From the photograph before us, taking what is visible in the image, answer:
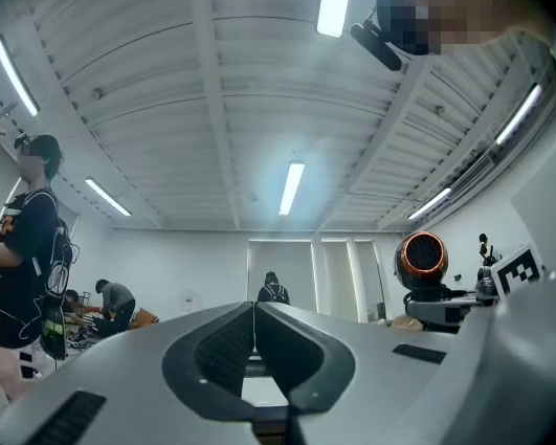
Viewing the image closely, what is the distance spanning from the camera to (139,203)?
2.391 metres

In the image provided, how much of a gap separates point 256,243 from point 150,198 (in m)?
2.523

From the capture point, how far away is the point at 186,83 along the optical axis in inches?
40.93

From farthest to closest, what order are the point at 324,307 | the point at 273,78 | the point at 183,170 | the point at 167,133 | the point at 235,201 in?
the point at 324,307 > the point at 235,201 > the point at 183,170 > the point at 167,133 > the point at 273,78

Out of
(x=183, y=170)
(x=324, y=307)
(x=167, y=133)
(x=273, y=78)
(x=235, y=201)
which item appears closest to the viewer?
(x=273, y=78)

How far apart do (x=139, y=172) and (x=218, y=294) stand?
108.72 inches

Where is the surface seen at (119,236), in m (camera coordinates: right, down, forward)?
(-4.200, 0.374, 3.005)

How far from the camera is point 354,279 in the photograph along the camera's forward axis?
365.2cm

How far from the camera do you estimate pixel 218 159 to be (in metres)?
1.962

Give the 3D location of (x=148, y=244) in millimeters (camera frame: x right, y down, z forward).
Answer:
(-3182, 555, 3114)

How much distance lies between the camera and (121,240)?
2973 millimetres

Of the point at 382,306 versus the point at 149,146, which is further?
the point at 382,306

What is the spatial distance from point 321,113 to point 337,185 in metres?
1.376

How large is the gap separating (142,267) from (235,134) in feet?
11.819

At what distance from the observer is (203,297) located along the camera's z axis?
2.891 metres

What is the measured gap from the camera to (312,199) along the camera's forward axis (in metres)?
2.988

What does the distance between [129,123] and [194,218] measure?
239.1cm

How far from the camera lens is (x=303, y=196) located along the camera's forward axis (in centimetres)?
286.9

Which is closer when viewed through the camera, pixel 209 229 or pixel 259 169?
pixel 259 169

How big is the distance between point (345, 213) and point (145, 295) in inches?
193.27

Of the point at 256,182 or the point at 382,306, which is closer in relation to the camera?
the point at 256,182

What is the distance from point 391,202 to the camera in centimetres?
322.2

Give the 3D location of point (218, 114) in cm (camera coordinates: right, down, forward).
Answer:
(-56.6, -108.0, 131.2)
